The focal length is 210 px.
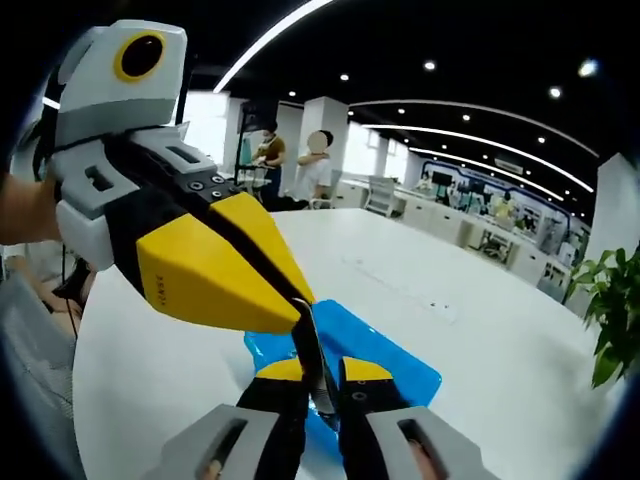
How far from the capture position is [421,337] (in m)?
0.285

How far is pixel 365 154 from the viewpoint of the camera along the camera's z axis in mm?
4922

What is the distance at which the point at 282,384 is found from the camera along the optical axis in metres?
0.075

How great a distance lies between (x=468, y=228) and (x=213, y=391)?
124.27 inches

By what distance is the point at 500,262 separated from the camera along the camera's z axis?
3.193m

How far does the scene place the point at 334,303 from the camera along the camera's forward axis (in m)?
0.255

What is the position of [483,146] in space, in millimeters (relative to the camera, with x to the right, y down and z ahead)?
(3801, -2531, 3425)

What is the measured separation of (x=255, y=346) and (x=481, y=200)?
5.389 meters

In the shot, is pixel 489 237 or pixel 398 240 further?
pixel 489 237

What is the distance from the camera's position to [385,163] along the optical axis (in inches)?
209.98

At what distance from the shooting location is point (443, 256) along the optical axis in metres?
0.638

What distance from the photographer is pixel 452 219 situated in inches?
83.65

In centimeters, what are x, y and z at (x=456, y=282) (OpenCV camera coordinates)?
(35.2, 7.8, 47.3)

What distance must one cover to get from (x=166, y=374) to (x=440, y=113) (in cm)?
455.8

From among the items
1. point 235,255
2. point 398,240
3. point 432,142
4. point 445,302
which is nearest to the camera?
point 235,255

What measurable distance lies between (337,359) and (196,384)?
16.9 cm

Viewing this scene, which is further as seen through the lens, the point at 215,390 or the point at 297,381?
the point at 215,390

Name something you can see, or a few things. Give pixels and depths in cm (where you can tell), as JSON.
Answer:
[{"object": "dark thin tweezers", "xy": [308, 350], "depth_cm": 7.4}, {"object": "container", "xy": [393, 368]}]
